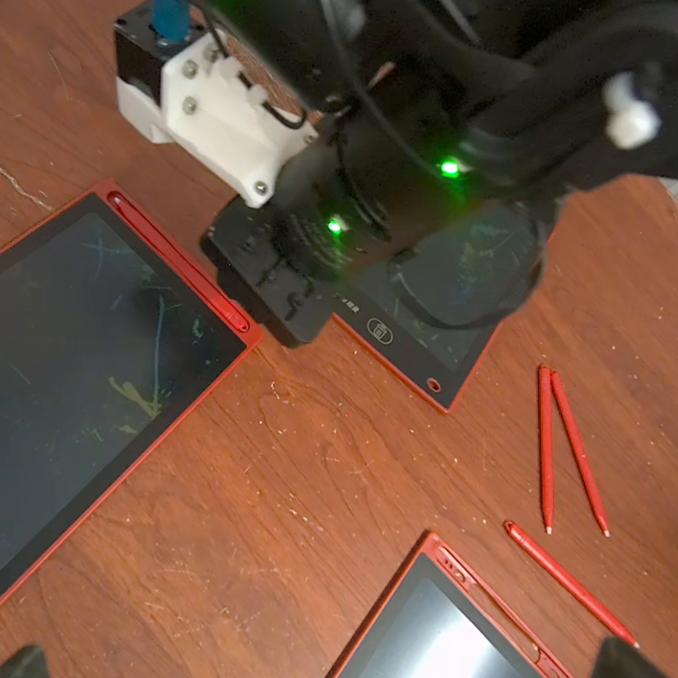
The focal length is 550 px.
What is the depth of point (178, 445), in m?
0.322
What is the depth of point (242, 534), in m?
0.317
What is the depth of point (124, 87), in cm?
25.1
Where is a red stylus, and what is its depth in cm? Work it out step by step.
Pixel: (548, 479)
Edge pixels: (544, 365), (547, 532)
Span in the image = √((547 - 544)² + (532 - 365)²) = 167 px
Physical span ≈ 11.3 cm
Depth = focal length × physical span / span in the image = 550 × 11.3 / 167 = 37.2 cm
